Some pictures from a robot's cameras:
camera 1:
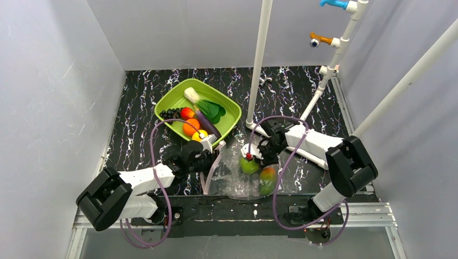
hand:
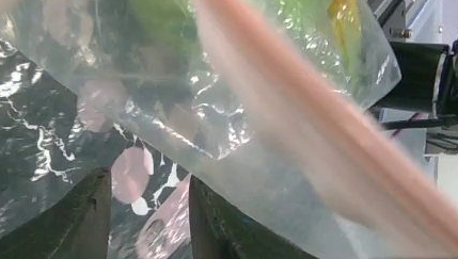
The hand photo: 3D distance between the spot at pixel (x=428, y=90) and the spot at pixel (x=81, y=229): 0.380 m
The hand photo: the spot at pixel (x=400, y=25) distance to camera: 0.530 m
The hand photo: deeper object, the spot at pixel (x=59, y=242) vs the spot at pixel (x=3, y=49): The spot at pixel (x=3, y=49)
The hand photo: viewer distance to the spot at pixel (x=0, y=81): 0.146 m
